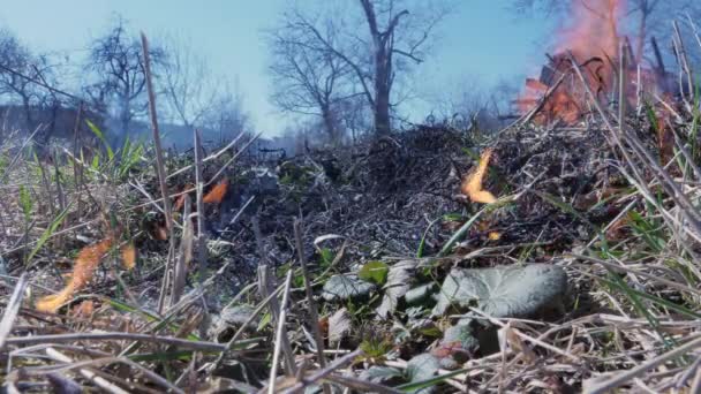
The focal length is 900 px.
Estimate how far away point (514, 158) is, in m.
1.140
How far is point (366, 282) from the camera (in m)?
0.891
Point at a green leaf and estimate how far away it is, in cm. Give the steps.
Location: (49, 232)
Edges: (27, 260), (70, 204)
Size in the image = sqrt((70 - 27)**2 + (260 - 204)**2) = 71 px
Real size ~ 7.2 cm
Distance from the camera = focal length * real size / size in the image = 900 * 7.2 / 71 = 91.3 cm
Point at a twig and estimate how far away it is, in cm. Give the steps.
Location: (159, 168)
Edges: (143, 35), (161, 311)
Size in the image = sqrt((161 - 143)**2 + (311 - 35)**2) = 277 px
Real size ~ 21.4 cm
Distance from the camera = focal length * real size / size in the image = 900 * 21.4 / 277 = 69.5 cm
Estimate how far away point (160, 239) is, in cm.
117.2
